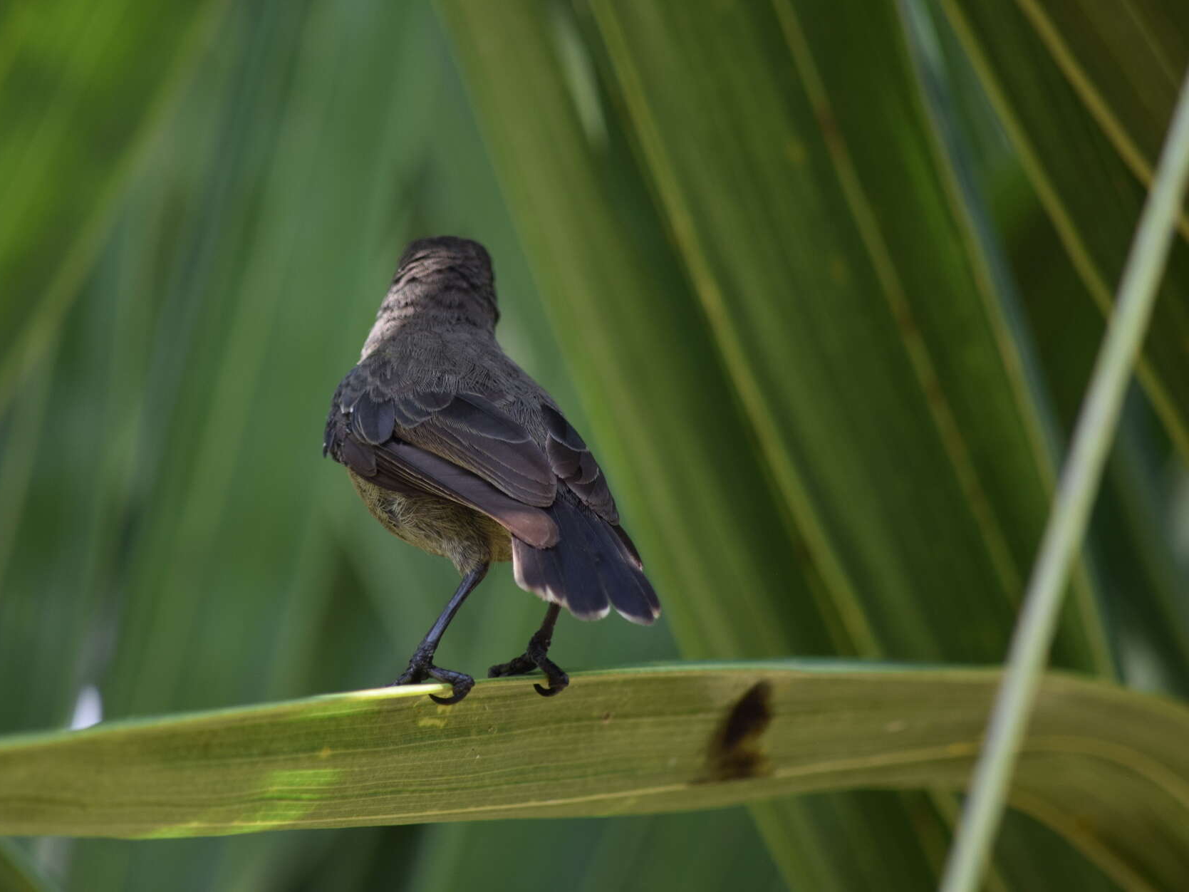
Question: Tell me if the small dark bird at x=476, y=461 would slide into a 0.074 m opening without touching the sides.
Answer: Yes

